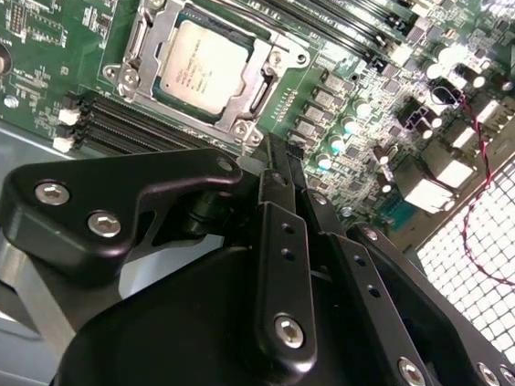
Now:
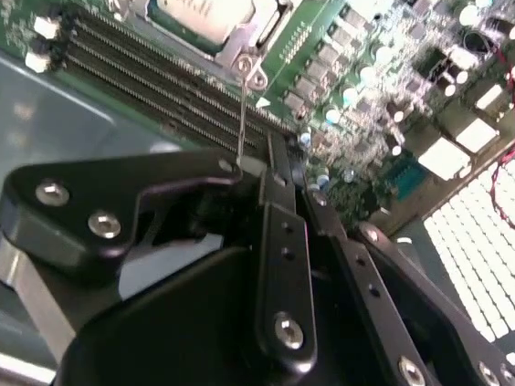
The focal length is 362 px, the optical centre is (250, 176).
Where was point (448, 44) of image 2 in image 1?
[422, 93]
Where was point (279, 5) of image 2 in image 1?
[266, 77]
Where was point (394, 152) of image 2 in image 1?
[384, 190]
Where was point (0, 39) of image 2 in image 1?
[30, 124]
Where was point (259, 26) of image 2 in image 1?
[251, 95]
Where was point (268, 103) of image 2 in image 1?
hidden
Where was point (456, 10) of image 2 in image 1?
[424, 65]
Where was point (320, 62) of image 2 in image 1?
[308, 120]
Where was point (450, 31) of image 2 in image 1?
[422, 83]
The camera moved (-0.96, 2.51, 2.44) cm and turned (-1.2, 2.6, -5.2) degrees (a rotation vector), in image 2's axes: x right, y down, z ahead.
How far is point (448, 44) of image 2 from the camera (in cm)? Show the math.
Same point in image 1: (422, 93)
Lens distortion: small
Corrected for the turn = (422, 93) rotated by (1.2, -2.6, 5.2) degrees = (410, 102)
Parallax in y = 102 − 44 = 58 px
Pixels from centre = 102 − 176 = -74 px
Depth = (focal length × move down − pixels from centre × move ahead) ÷ parallax = (362 × 2.51 − (-74) × 2.44) ÷ 58 = (908.62 − (-180.56)) ÷ 58 = 1089.18 ÷ 58 = 18.8 cm
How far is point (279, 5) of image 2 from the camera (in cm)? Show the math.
Same point in image 1: (266, 77)
Lens distortion: small
Corrected for the turn = (266, 77) rotated by (1.2, -2.6, 5.2) degrees = (259, 70)
Parallax in y = 70 − 5 = 65 px
Pixels from centre = 70 − 176 = -106 px
Depth = (focal length × move down − pixels from centre × move ahead) ÷ parallax = (362 × 2.51 − (-106) × 2.44) ÷ 65 = (908.62 − (-258.64)) ÷ 65 = 1167.26 ÷ 65 = 18.0 cm
